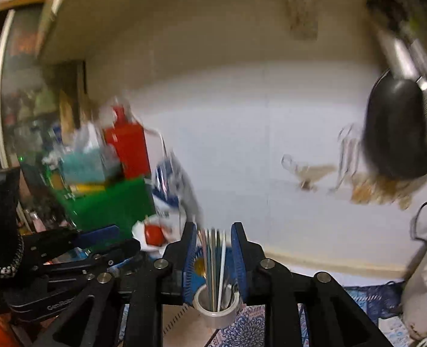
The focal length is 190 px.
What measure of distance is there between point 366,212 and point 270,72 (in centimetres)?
41.4

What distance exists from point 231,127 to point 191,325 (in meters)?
0.51

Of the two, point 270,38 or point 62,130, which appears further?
point 62,130

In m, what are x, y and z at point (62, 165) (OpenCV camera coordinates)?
(-0.545, -0.037, 0.513)

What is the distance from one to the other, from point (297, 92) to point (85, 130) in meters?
0.64

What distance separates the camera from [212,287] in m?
0.37

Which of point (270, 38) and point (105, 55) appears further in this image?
point (105, 55)

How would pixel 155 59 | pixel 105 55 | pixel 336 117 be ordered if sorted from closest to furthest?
pixel 336 117 → pixel 155 59 → pixel 105 55

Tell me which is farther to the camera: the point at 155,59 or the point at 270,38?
the point at 155,59

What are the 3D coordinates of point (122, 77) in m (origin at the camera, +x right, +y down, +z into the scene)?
(-0.364, -0.390, 0.614)

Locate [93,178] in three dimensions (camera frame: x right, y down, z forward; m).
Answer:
(-0.393, 0.012, 0.524)

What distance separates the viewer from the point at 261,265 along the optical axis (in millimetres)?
74

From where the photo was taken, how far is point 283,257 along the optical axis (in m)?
0.49

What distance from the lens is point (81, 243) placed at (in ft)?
0.53

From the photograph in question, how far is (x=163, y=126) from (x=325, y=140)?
47.5 cm

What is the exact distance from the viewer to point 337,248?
1.353ft

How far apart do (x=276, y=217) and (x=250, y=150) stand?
197mm

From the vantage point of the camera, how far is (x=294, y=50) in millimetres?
317

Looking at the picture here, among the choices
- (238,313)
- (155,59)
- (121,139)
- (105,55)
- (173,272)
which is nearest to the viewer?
(173,272)

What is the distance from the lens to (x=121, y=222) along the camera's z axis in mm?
551

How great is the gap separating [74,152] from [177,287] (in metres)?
0.66

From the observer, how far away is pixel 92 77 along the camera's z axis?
0.73 m

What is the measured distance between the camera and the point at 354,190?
1.153ft
